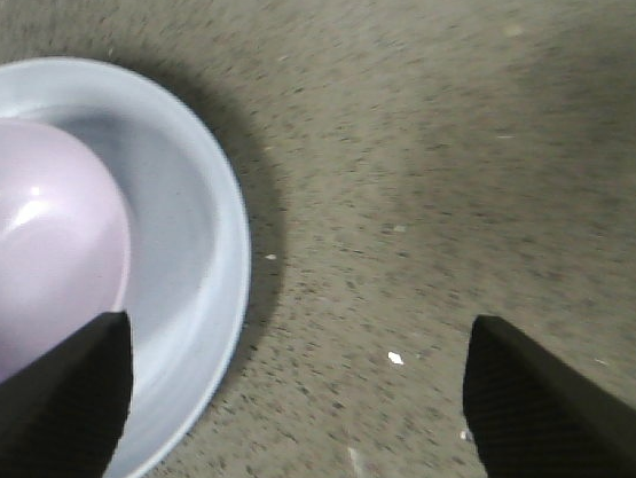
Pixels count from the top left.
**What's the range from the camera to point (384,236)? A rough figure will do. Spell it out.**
Twenty-nine centimetres.

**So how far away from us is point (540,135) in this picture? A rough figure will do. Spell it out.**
Twenty-nine centimetres.

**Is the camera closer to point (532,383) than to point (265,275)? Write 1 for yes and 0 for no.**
1

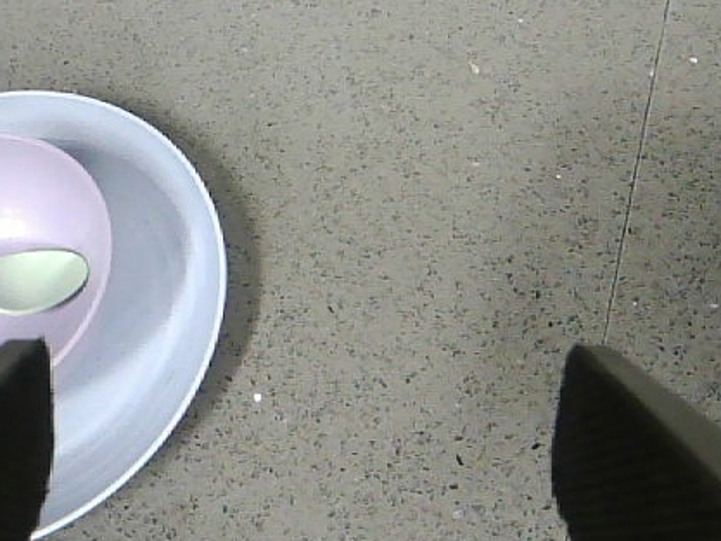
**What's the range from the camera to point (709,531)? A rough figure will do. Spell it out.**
Eight centimetres.

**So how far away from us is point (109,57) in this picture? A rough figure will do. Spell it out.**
Forty-eight centimetres.

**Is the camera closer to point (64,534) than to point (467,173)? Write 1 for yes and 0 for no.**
1

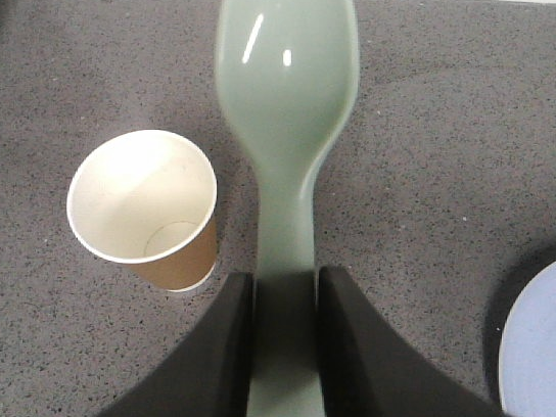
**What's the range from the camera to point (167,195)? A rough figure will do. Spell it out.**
Thirty-eight centimetres.

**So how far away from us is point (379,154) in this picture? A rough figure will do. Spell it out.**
Forty-six centimetres.

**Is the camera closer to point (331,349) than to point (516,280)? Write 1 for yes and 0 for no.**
1

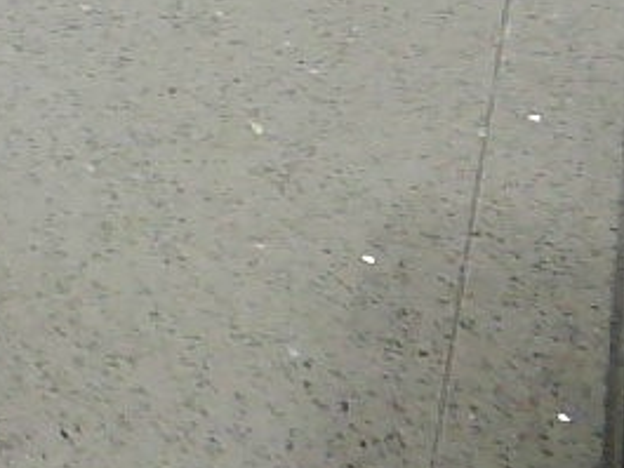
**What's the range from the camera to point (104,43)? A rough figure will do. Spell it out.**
Fifty-one centimetres.

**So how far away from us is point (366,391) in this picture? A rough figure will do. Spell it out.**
Forty-one centimetres.

